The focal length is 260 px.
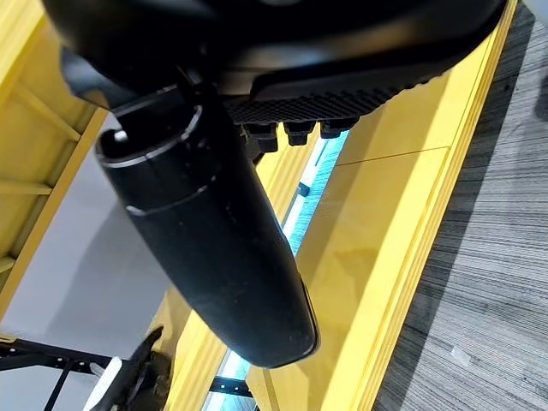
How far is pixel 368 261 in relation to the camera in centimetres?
56.0

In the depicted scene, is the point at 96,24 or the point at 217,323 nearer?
the point at 96,24

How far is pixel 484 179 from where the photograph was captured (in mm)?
664

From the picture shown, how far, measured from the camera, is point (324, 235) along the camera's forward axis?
0.76 metres

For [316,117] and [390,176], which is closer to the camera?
[316,117]

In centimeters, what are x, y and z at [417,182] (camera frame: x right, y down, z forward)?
(29.6, -6.2, 53.3)

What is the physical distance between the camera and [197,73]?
0.165ft

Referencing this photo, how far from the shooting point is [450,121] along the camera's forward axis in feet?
1.76

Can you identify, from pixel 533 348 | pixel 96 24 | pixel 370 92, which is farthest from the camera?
pixel 533 348

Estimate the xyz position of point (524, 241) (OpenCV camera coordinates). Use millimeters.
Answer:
(527, 61, 541)

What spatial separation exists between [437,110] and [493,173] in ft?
0.78

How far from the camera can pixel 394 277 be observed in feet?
1.57

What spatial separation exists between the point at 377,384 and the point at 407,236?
0.27 m

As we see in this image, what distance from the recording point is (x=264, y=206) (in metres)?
0.07

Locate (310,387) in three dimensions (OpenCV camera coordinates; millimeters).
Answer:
(78, 367, 545)

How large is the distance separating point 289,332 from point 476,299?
2.243ft

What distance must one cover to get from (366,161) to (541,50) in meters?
0.52

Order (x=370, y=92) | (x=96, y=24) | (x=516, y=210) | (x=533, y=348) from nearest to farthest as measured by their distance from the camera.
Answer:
(x=96, y=24), (x=370, y=92), (x=533, y=348), (x=516, y=210)

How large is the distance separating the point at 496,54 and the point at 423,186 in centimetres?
32.6

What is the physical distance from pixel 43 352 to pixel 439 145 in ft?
3.57

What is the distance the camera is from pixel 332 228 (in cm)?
74.1

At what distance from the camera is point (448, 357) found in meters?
0.58

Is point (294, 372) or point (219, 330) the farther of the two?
point (294, 372)
